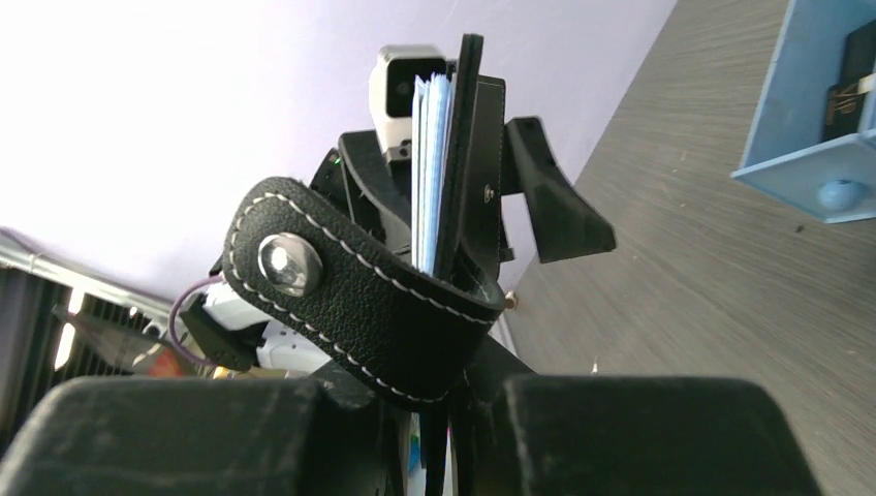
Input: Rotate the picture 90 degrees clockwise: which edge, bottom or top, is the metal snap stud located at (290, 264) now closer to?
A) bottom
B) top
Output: B)
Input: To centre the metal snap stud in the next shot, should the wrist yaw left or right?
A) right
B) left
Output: B)
